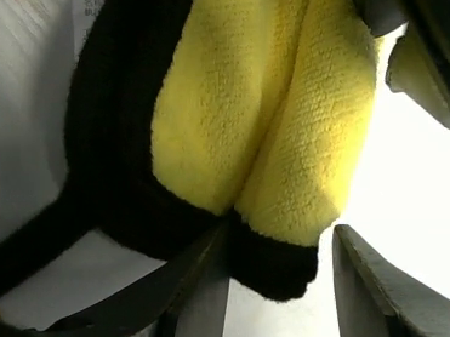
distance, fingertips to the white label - 83 mm
